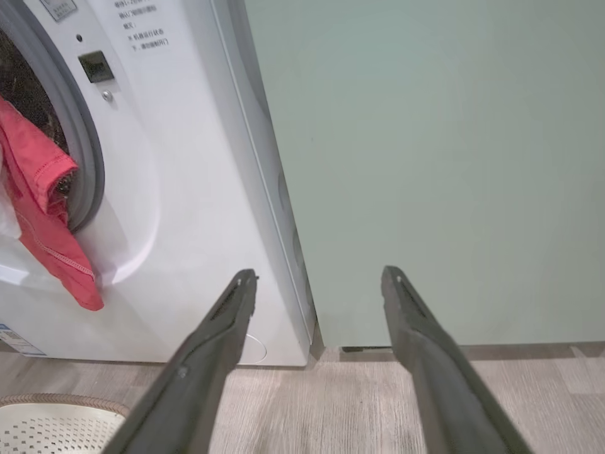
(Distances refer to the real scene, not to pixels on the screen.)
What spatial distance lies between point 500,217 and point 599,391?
0.369 meters

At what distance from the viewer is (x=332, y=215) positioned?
30.3 centimetres

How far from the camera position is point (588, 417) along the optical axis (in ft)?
1.264

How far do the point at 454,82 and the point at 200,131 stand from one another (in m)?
0.203

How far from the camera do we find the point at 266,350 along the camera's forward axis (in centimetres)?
47.7

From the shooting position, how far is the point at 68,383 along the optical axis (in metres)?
0.597

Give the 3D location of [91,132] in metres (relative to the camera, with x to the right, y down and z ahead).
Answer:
(-0.202, -0.090, 0.295)

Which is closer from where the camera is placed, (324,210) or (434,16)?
(434,16)

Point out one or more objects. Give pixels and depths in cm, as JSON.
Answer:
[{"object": "pale green cabinet", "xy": [479, 157], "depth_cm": 25.0}]

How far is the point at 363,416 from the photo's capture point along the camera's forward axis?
446 mm

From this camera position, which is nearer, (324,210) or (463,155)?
(463,155)

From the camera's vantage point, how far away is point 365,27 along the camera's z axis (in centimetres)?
20.4

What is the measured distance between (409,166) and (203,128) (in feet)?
0.583

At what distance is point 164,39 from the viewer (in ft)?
0.710

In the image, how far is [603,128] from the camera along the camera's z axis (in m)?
0.223

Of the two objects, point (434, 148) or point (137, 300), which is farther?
point (137, 300)

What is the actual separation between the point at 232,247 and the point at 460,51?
0.896 ft

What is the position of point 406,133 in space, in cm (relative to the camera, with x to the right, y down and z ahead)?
(8.6, -7.6, 24.5)
